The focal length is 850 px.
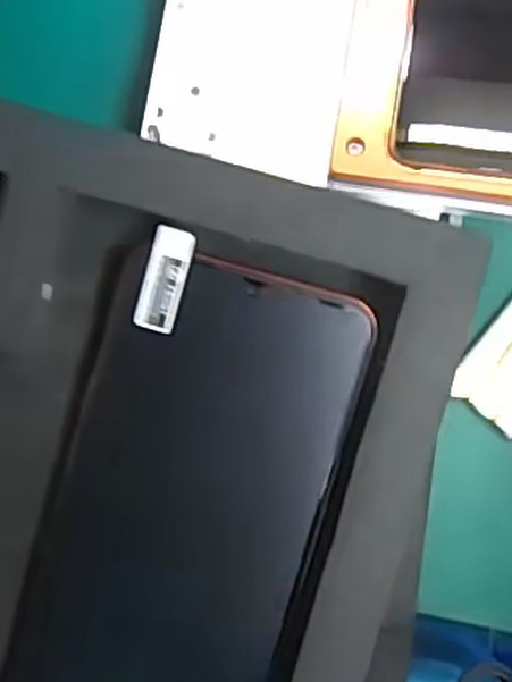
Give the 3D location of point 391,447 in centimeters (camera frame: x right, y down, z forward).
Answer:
(3.7, 2.9, 24.5)

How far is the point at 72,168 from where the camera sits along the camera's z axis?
0.243 meters

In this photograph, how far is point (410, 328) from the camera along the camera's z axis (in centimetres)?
23.9

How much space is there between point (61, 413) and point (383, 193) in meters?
0.272

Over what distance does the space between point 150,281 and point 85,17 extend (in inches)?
15.65

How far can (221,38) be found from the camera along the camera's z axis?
0.469 meters

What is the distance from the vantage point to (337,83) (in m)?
0.462

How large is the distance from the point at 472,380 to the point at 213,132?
0.229 metres

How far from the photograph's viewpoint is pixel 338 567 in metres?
0.248

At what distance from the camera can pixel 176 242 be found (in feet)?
0.789

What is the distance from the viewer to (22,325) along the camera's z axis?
250mm

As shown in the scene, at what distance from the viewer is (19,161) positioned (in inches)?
9.16

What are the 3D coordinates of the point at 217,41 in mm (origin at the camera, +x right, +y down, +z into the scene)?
(-22, -171, 469)

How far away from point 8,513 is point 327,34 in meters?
0.324

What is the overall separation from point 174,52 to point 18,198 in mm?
264

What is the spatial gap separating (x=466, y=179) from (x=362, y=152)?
0.054 meters

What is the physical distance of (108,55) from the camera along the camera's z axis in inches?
21.85

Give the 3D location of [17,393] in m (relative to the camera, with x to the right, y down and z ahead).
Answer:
(-0.073, 0.016, 0.257)
